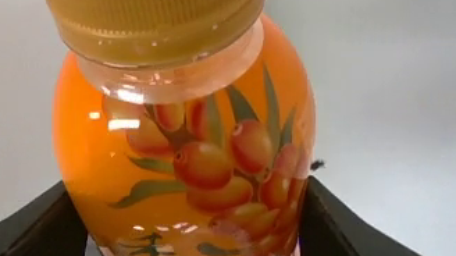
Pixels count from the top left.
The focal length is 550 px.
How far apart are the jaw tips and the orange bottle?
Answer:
55 mm
